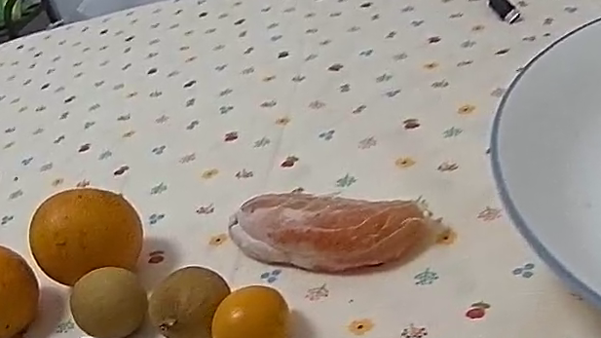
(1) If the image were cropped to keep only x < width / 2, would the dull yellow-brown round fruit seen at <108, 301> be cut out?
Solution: no
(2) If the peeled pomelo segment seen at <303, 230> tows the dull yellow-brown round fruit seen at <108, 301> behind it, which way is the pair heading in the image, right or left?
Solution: right
